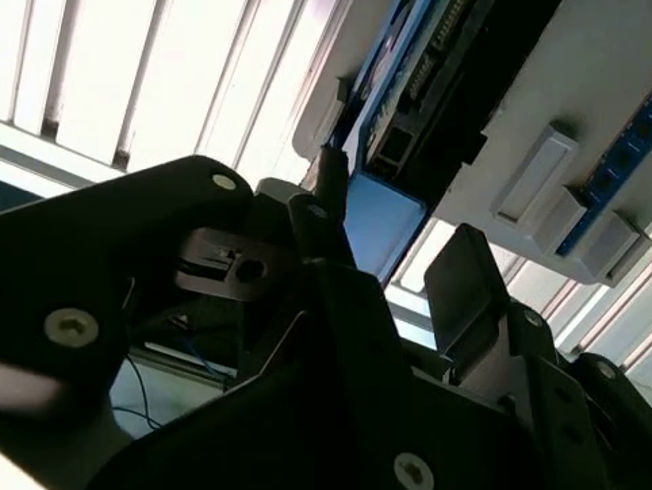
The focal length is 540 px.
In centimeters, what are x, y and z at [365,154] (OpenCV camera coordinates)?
(1.1, -2.4, 14.2)

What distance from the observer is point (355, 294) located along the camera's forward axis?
0.088 m

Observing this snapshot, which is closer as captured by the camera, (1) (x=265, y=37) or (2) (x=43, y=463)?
(2) (x=43, y=463)

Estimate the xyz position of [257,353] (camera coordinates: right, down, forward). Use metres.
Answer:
(-0.013, 0.020, 0.101)

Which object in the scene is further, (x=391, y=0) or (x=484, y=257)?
(x=391, y=0)

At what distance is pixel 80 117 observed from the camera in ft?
0.968

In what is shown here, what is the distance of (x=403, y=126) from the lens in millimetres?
132

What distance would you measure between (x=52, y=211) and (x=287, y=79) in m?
0.212

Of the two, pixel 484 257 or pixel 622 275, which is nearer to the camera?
pixel 484 257

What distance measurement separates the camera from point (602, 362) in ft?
0.374

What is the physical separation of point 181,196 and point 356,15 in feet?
0.623

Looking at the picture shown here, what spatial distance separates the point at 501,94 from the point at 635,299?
0.890 ft

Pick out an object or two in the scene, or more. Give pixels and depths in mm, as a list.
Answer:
- disk (467, 58): 122 mm

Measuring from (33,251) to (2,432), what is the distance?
0.024m

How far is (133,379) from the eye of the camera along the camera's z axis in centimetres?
130.6

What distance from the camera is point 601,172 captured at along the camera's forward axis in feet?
0.903

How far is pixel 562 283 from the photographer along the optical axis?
0.330 metres

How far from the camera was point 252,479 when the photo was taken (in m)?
0.062
